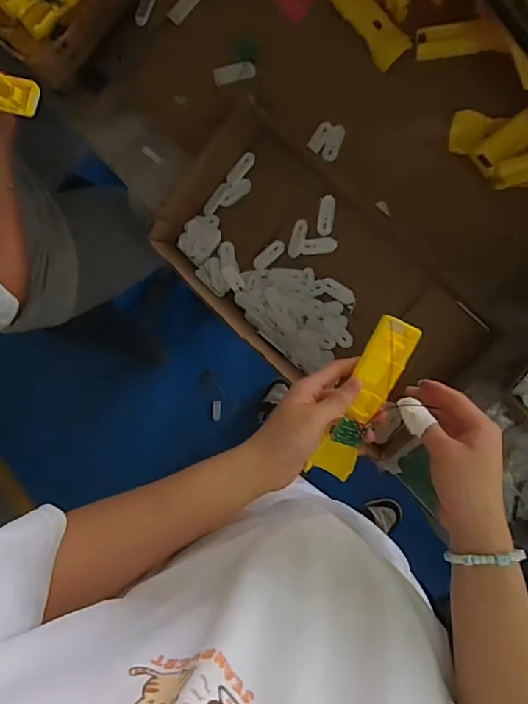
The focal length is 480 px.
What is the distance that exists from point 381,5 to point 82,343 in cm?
115.1

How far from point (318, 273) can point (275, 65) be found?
299 millimetres

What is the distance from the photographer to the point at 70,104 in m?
0.716

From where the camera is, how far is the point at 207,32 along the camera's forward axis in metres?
0.700

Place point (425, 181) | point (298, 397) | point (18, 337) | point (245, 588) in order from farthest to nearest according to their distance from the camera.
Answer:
point (18, 337), point (425, 181), point (298, 397), point (245, 588)

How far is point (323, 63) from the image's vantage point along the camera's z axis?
0.690 m

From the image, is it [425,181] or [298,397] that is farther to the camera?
[425,181]

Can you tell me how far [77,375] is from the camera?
60.74 inches

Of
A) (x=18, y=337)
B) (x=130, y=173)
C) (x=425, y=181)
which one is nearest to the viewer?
(x=425, y=181)

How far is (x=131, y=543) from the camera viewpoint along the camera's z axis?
1.218ft

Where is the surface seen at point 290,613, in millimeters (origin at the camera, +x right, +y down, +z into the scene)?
(15, 158, 281)

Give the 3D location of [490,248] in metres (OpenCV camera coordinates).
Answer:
(0.295, -0.133, 0.646)

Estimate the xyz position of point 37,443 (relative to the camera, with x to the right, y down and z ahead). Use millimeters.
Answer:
(-770, 312, 1599)

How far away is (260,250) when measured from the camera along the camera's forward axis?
2.220 feet

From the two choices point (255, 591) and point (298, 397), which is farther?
point (298, 397)

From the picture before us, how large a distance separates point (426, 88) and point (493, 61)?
8.2 centimetres

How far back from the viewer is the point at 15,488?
5.527 feet

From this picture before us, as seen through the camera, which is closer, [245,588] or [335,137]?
[245,588]

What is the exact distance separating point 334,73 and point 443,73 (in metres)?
0.141

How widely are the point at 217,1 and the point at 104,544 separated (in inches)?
28.34

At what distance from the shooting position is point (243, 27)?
0.696 metres

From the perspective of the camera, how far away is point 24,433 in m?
1.581

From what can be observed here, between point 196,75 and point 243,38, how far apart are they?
0.080m
